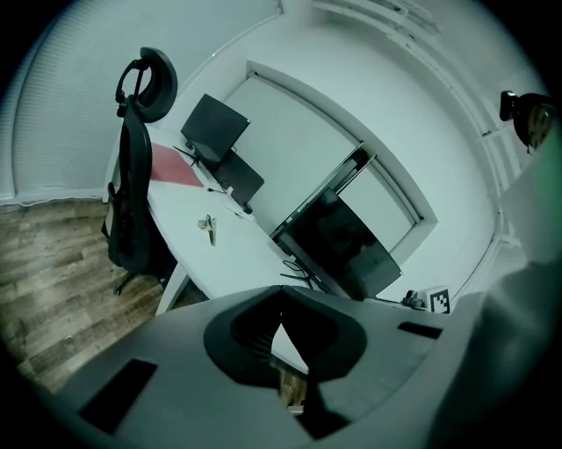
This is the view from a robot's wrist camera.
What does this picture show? A tilted wide-angle view from a gripper of an office-like room with a white desk, black monitors, a black chair and a wood-look floor.
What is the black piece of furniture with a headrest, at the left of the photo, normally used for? Sitting on
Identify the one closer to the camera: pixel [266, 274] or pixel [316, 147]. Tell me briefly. Depth-wise, of pixel [266, 274] and pixel [316, 147], the nearer is pixel [266, 274].
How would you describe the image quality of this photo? It is somewhat soft, with a greenish tint, fisheye distortion and dark corners.
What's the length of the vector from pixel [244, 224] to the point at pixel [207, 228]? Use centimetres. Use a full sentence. The distance from pixel [244, 224] to the point at pixel [207, 228] is 28.4 centimeters.
